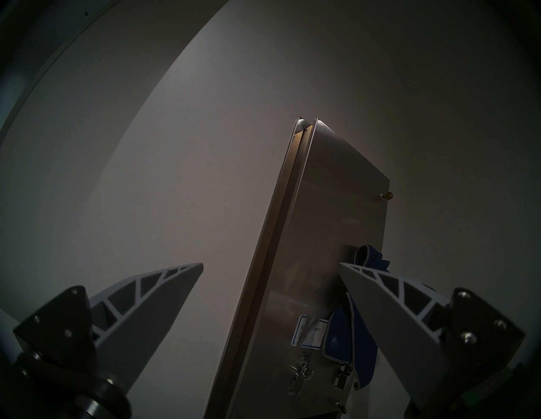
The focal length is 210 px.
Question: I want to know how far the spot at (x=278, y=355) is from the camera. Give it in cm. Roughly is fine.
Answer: Approximately 33 centimeters.

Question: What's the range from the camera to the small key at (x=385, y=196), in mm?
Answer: Approximately 533 millimeters.

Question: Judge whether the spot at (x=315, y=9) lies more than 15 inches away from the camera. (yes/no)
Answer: Yes.

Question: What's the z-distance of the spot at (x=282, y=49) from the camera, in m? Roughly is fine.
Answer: Approximately 0.49 meters.

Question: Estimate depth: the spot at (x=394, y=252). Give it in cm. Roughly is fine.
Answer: Approximately 63 centimeters.

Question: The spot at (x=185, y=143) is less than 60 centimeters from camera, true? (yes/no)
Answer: Yes.

